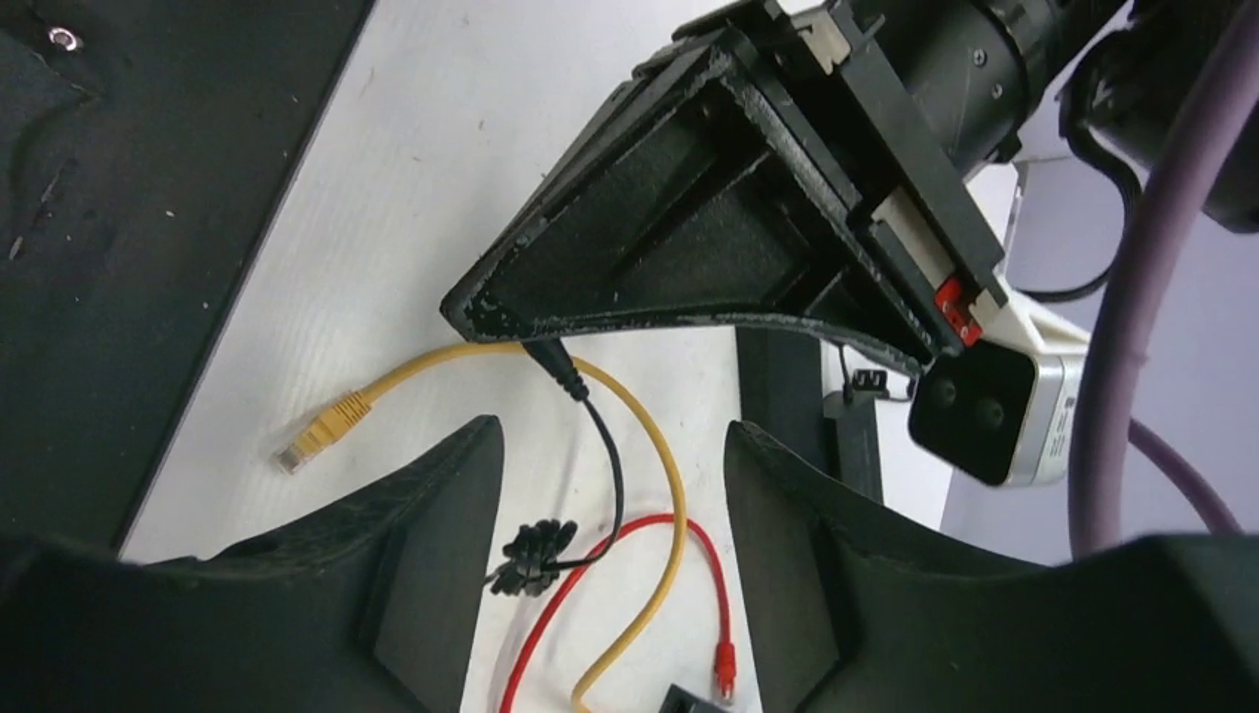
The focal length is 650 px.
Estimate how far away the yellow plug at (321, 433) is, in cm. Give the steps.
Actual size ≈ 4.2 cm
Opposite edges: (282, 468), (363, 396)
Apparent size = √((363 - 282)² + (468 - 396)²) = 108 px
Distance = focal length × actual size / apparent size = 650 × 4.2 / 108 = 25.3 cm
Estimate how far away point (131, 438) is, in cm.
23.2
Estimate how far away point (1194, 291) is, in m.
0.653
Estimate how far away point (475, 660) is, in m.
0.331
